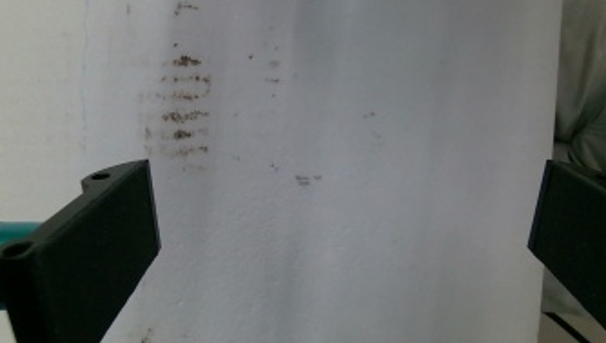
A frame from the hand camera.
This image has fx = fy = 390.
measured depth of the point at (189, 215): 248 mm
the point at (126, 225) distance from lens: 83 mm
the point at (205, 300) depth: 251 mm
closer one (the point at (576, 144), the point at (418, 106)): The point at (418, 106)
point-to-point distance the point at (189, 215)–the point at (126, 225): 169 mm
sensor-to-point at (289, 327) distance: 254 mm
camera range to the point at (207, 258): 250 mm
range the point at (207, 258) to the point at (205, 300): 27 mm
